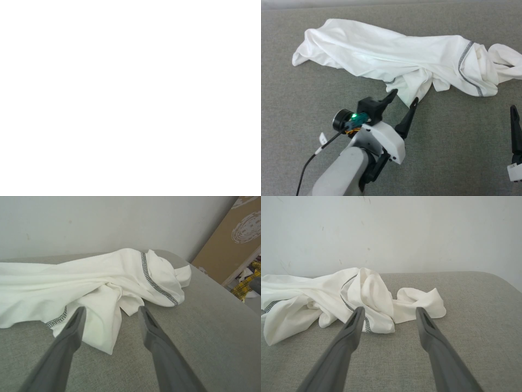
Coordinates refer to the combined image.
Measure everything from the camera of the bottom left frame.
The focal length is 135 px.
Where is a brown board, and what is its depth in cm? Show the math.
Location: (240, 236)
Endpoints: (226, 215), (258, 246)
Apparent span = √((258 − 226)² + (246 − 215)²) = 45 px
True span ≈ 21.7 cm
Distance = focal length × true span ÷ apparent span = 135 × 21.7 ÷ 45 = 65.1 cm
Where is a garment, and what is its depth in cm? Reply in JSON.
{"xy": [52, 285], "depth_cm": 18.4}
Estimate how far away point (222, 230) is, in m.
0.701
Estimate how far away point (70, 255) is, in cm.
33.6
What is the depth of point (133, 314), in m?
0.230
